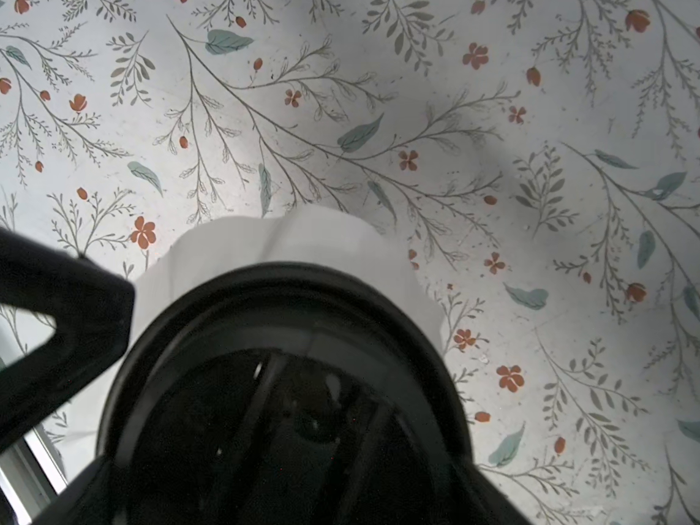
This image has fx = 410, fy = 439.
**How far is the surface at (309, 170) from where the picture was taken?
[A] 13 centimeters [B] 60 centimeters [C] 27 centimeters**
C

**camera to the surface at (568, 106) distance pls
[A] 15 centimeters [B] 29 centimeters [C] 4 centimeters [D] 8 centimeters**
B

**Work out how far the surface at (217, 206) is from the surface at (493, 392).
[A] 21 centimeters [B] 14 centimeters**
A

